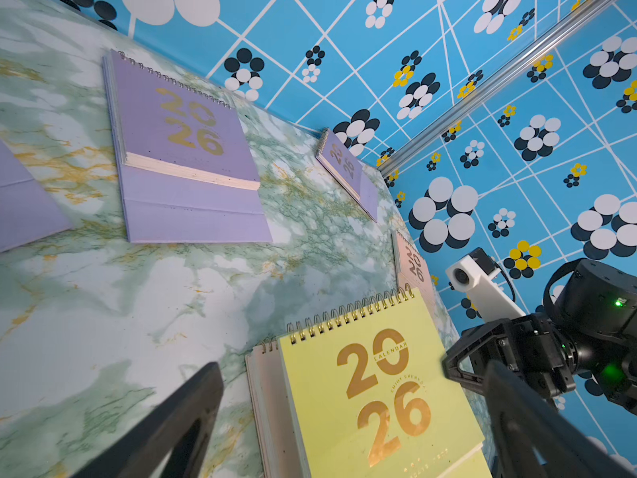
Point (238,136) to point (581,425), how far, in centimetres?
93.7 cm
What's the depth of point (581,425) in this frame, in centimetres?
58.6 cm
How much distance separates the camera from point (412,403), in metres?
0.233 m
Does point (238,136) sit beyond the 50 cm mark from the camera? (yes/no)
No
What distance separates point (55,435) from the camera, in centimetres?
17.9 cm
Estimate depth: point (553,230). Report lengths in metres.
0.641 m
